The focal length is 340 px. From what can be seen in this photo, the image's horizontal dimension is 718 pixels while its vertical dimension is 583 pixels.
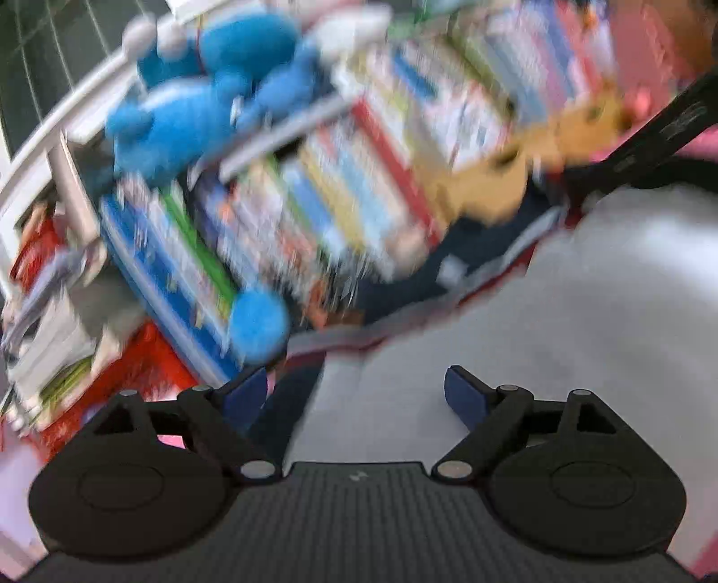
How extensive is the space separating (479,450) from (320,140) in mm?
395

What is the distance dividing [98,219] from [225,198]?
0.526 feet

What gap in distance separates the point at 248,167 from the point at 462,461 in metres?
0.38

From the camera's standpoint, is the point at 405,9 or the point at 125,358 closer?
the point at 125,358

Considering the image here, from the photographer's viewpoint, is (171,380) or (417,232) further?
(417,232)

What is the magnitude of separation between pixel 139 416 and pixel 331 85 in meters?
0.43

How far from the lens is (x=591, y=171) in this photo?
229 mm

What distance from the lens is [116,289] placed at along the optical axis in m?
0.29

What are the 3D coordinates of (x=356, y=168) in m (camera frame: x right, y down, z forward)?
(-0.002, -0.151, 0.399)

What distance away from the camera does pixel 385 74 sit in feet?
1.31

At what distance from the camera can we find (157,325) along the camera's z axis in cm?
32.7

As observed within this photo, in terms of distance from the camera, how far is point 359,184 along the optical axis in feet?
1.33

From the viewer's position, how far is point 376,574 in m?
0.03

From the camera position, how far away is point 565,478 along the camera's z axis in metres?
0.05

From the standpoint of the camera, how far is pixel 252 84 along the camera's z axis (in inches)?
14.00

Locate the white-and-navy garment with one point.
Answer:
(583,314)

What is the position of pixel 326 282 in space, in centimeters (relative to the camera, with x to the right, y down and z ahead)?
(-3.7, -0.9, 40.3)
